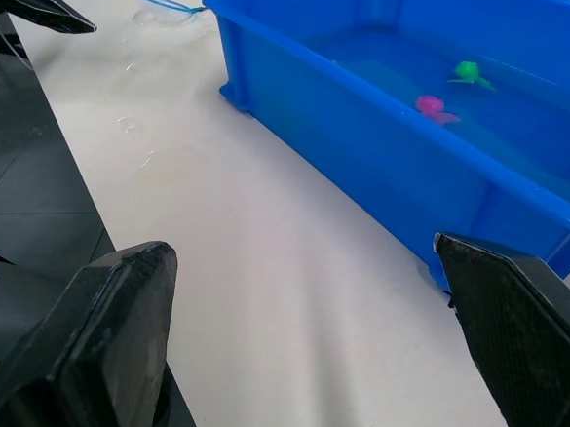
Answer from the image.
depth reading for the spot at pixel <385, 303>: 19.8 cm
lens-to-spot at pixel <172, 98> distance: 35.4 cm
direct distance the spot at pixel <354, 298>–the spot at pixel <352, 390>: 4.7 cm
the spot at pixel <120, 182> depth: 27.6 cm
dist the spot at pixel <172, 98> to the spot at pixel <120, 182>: 11.5 cm
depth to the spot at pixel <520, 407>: 6.6 cm
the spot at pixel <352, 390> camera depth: 17.0 cm
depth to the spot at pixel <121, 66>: 40.8 cm
